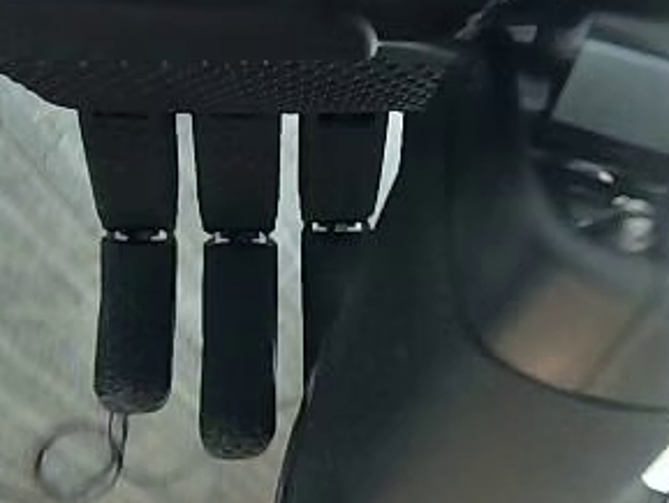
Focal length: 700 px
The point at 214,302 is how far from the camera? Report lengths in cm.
14.6 cm

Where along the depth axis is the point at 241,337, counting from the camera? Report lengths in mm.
144 mm

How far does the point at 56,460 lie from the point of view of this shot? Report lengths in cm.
81.1 cm

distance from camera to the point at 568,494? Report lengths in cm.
6.8 cm

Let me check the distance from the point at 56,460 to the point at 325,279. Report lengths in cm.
77.7 cm

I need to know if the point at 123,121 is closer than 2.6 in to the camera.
No

